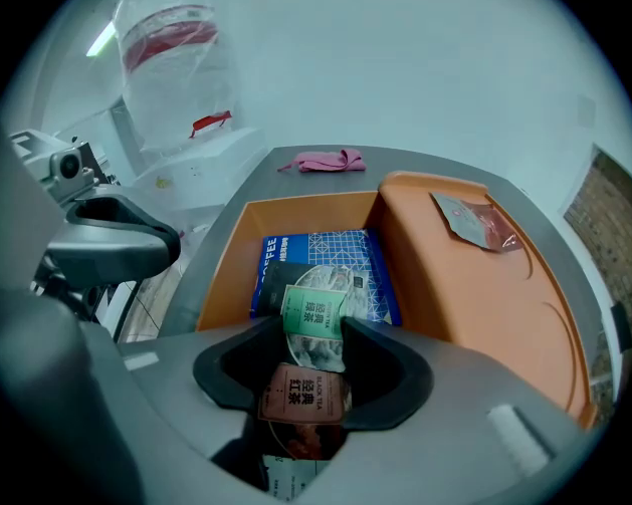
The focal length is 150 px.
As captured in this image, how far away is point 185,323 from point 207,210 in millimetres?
239

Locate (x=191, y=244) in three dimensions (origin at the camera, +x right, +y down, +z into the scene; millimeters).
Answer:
(-330, -18, 338)

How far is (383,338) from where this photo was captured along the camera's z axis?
0.065 meters

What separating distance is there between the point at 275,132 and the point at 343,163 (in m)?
0.312

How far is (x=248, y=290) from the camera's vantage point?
0.117 meters

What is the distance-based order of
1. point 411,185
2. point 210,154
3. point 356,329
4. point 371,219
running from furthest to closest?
point 210,154
point 371,219
point 411,185
point 356,329

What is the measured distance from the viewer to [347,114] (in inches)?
14.46

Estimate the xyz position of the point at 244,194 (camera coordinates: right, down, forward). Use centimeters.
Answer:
(-12.9, -10.4, 24.9)

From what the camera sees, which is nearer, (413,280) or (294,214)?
(413,280)

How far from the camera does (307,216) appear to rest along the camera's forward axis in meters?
0.139

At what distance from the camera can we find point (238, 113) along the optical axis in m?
0.350

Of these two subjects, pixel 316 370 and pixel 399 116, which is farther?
pixel 399 116

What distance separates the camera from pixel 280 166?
0.328 meters

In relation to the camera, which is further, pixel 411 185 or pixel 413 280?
pixel 411 185

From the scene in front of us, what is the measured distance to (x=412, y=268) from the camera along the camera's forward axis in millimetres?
84

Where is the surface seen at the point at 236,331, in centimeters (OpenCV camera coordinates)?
(-3.9, 3.9, 6.5)

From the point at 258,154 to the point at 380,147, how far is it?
39.9cm

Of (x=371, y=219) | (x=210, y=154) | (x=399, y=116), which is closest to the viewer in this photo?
(x=371, y=219)

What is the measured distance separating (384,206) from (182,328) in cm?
21.9

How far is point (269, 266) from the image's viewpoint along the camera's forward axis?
0.442ft

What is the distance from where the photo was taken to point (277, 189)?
0.253 meters

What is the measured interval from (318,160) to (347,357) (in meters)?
0.331

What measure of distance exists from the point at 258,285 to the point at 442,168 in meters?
0.558
